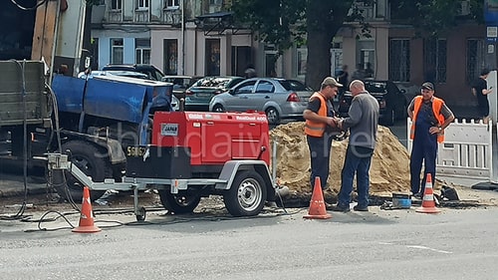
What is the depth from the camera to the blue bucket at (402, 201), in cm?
1537.5
